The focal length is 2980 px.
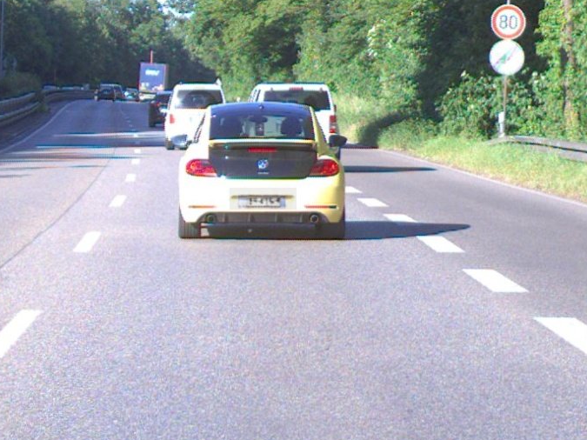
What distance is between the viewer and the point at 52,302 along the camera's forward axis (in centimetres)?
2294

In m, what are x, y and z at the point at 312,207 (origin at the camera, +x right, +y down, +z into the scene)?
(0.20, -0.13, 30.59)

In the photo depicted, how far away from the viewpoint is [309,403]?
607 inches

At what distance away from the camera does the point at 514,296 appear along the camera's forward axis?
24.1 meters

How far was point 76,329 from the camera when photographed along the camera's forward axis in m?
20.1

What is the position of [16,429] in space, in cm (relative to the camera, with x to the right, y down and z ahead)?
(-132, 99, 1423)

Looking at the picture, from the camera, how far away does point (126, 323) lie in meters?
20.9

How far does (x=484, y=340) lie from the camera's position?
64.2ft

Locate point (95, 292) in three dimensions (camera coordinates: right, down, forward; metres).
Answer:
(-1.59, 0.58, 24.06)

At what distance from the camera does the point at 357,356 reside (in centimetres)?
1846

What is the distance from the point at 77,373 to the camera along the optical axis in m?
17.0

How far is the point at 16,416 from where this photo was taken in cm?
1466
